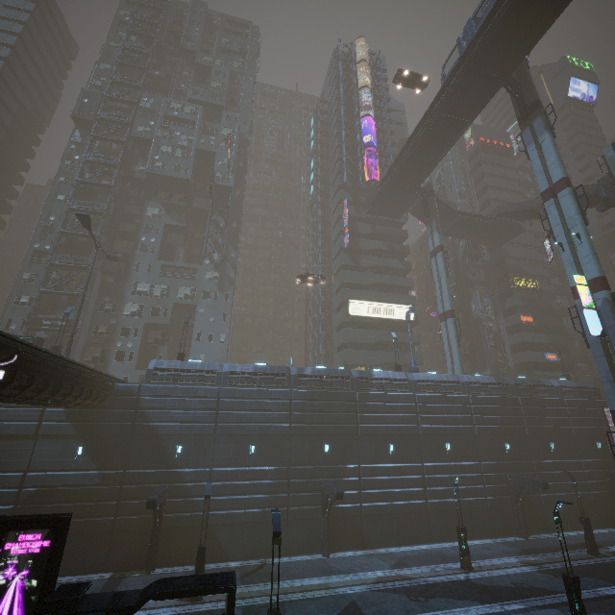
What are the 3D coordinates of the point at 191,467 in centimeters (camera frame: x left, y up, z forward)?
(878, -1214, 2333)

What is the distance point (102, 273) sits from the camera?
40000 mm

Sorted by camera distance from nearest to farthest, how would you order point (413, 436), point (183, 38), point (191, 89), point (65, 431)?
point (65, 431) < point (413, 436) < point (191, 89) < point (183, 38)

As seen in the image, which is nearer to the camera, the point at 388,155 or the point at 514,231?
the point at 514,231

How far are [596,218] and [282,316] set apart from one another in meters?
69.1

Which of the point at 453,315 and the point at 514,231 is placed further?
the point at 514,231

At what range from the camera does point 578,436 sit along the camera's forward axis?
32250 mm

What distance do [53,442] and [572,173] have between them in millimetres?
99172

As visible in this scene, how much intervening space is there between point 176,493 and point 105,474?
5.07 meters

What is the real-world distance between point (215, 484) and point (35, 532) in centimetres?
1371

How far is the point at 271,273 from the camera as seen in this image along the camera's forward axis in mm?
73500

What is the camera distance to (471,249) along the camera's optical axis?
5284cm

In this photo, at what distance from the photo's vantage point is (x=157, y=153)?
44.8 metres

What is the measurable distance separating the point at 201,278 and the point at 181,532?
2980cm

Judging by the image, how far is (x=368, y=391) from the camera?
2870 centimetres

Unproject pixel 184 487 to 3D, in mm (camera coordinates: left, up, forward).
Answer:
(9004, -13138, 22422)

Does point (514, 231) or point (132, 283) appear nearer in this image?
point (132, 283)

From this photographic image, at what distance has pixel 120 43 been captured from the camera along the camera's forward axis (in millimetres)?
53250

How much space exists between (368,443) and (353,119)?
2080 inches

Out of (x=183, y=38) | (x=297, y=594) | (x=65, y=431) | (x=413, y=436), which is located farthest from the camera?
(x=183, y=38)

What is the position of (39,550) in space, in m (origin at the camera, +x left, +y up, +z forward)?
(9.15, -8.30, 10.52)

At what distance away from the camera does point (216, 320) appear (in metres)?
41.5

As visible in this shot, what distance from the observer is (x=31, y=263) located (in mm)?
38344
